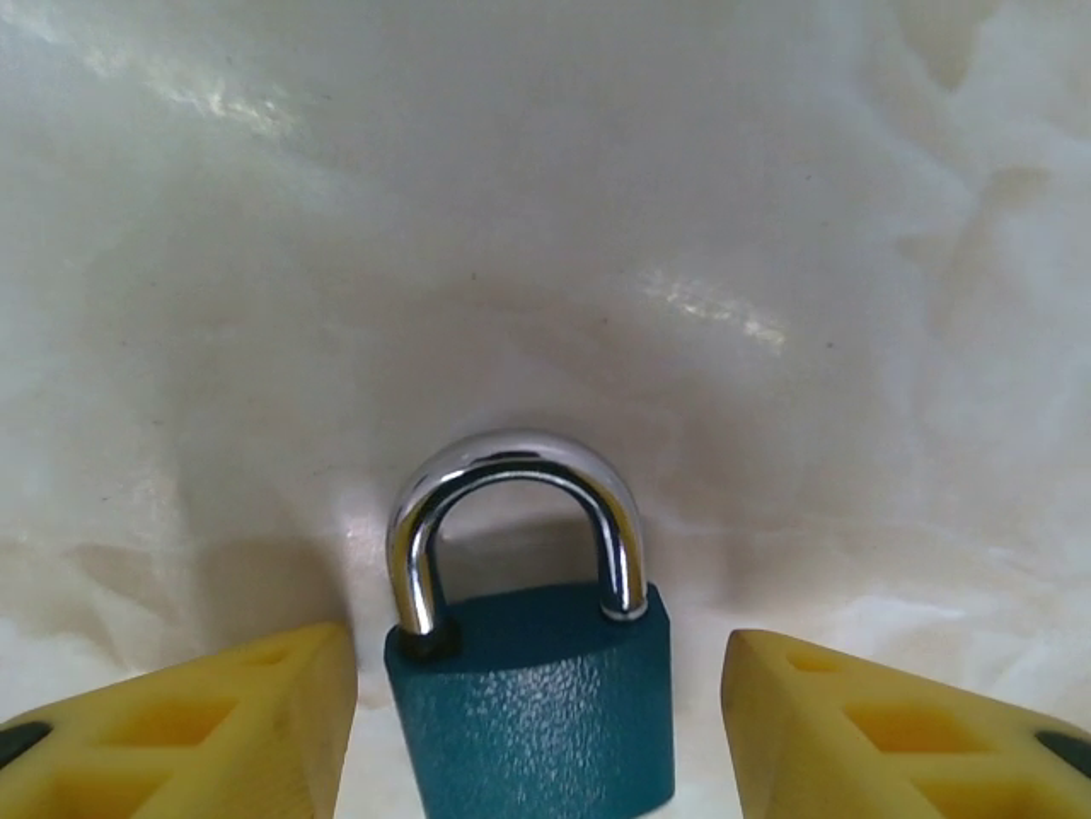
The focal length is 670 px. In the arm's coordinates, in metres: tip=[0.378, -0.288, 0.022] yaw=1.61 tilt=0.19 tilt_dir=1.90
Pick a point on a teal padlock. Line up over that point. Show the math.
Teal padlock: at (529, 726)
Spot straight below the gripper: (540, 660)
Gap right in the image ≈ -0.003 m
Gap up in the image ≈ -0.002 m
Image right, in the arm's axes = (cos(yaw), sin(yaw)) = (cos(1.61), sin(1.61)) = (-0.039, 0.999)
Image up, in the arm's axes = (-sin(yaw), cos(yaw)) = (-0.999, -0.039)
Move = gap right × image right + gap up × image up = -0.003 × (-0.039, 0.999) + (-0.002) × (-0.999, -0.039) = (0.002, -0.003) m
Goal = tip + move = (0.378, -0.288) + (0.002, -0.003) = (0.380, -0.291) m
Distance to move = √(0.002² + (-0.003)²) = 0.004 m
Lined up to begin with (within 0.02 m)? 0.004 < 0.02, so yes
